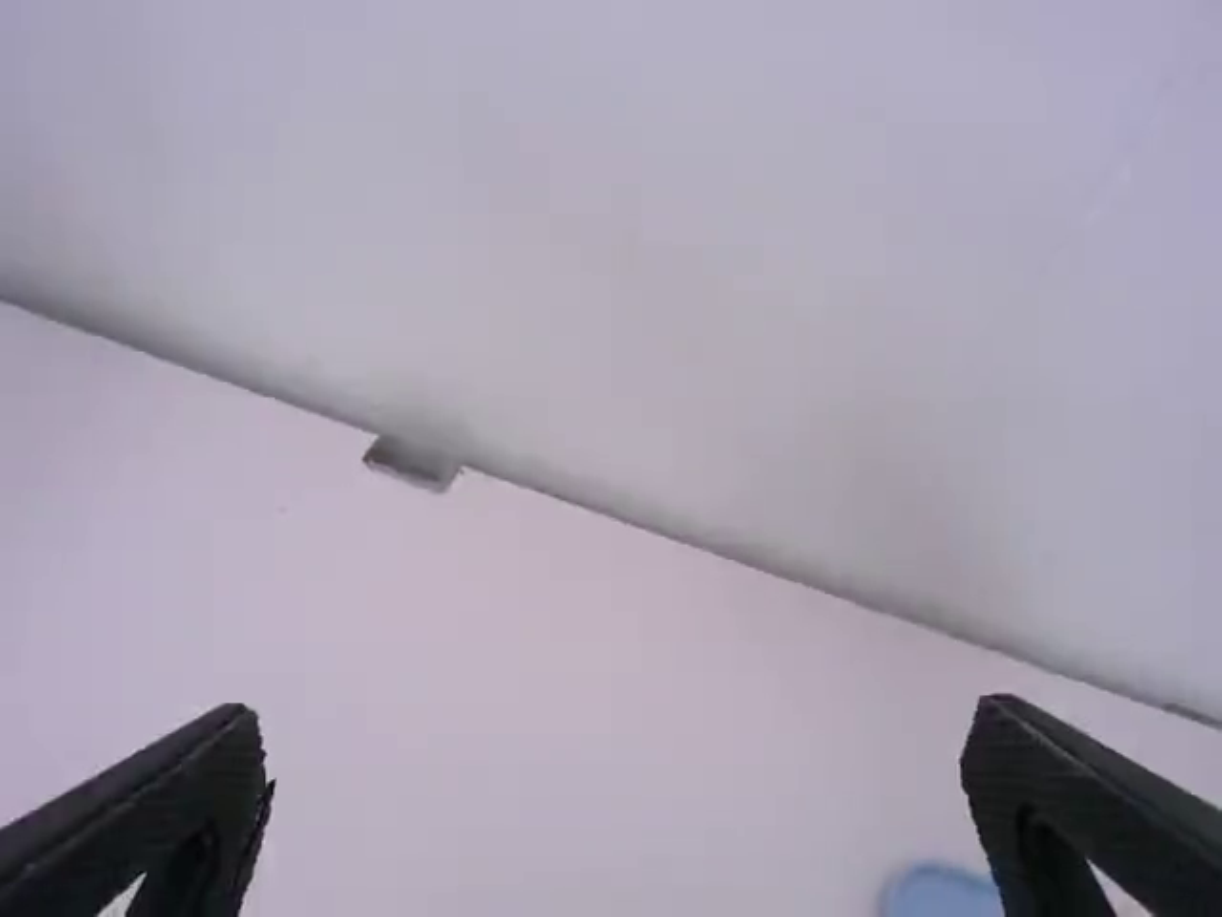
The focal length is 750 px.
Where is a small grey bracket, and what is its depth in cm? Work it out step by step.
Position in the image: (426, 469)
Edge pixels: (370, 450), (455, 478)
Span in pixels = √((455 - 370)² + (478 - 450)²) = 89 px
Actual span ≈ 6.5 cm
Depth = focal length × actual span / span in pixels = 750 × 6.5 / 89 = 54.8 cm
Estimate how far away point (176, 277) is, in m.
0.541
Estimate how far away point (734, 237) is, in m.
0.396
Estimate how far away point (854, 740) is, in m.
0.450
